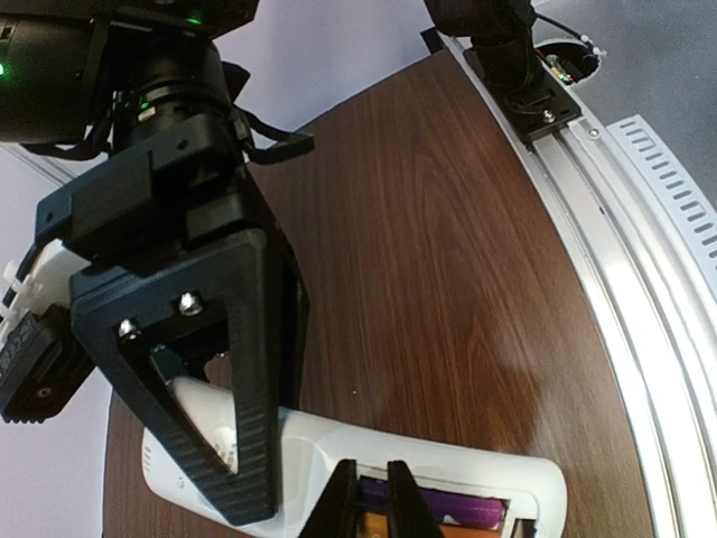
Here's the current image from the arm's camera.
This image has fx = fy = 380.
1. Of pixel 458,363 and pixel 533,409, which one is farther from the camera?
pixel 458,363
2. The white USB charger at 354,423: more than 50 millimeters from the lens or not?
no white USB charger visible
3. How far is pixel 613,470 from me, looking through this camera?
roughly 181 millimeters
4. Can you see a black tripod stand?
no
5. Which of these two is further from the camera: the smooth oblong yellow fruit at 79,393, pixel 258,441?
not in the image
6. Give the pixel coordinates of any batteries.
449,513
